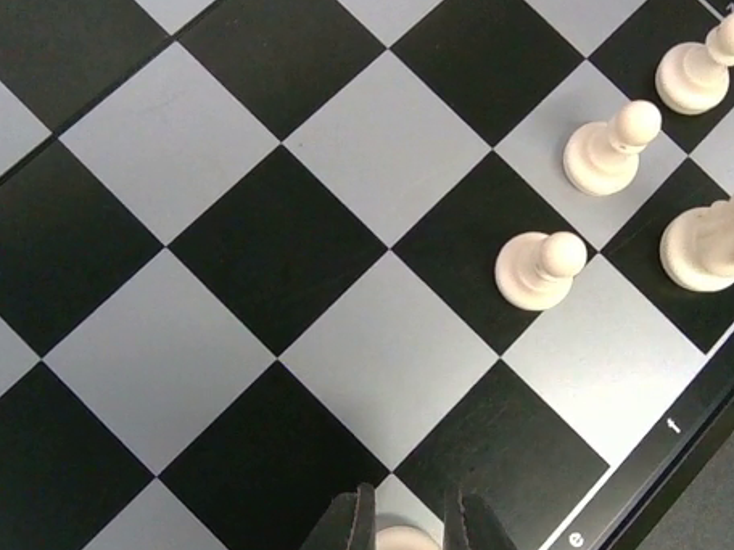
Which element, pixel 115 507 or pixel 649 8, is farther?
pixel 649 8

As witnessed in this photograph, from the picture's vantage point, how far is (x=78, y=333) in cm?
12.4

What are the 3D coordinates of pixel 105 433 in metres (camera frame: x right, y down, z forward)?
(-0.049, 0.030, 0.121)

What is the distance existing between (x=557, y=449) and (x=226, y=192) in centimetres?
8.5

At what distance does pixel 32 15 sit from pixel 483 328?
0.11m

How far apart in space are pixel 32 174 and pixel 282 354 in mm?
62

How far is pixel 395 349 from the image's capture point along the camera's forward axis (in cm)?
12.6

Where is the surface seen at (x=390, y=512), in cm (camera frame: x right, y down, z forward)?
(0.4, 4.6, 11.9)

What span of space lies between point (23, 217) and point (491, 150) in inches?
3.77

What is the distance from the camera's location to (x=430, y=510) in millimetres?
120

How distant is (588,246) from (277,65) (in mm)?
76

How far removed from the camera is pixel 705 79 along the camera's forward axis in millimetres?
133

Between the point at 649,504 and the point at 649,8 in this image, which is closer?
the point at 649,504

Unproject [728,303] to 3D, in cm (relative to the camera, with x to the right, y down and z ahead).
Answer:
(7.8, 0.6, 13.0)

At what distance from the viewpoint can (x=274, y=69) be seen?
0.14m

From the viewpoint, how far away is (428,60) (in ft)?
0.46

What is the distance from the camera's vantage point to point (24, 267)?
0.416 feet

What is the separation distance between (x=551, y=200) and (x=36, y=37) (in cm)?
11.2

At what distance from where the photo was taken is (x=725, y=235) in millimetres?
115

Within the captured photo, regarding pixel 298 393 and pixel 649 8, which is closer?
pixel 298 393

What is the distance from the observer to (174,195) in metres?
0.13
